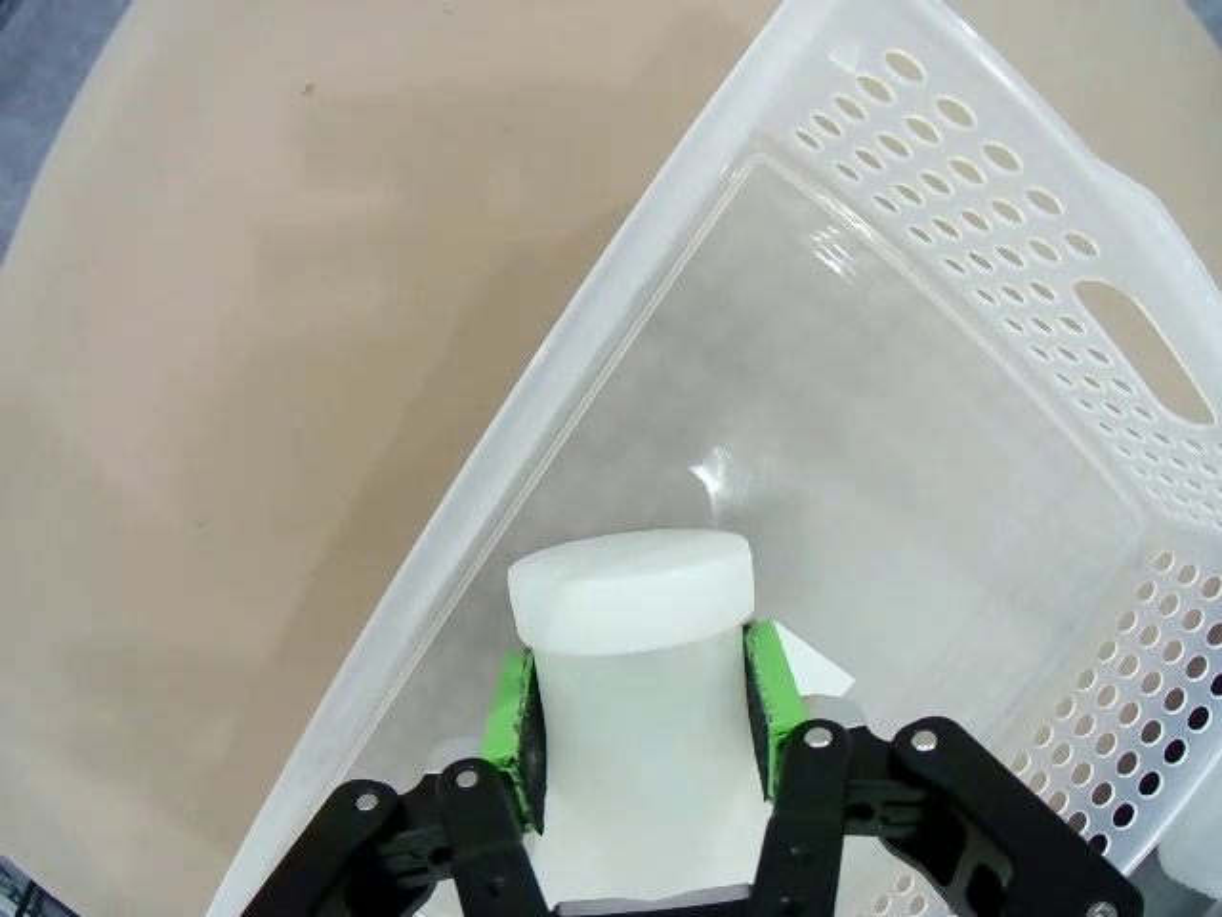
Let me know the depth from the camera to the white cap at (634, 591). About 0.121 metres.
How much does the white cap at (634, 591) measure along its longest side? About 0.046 metres.
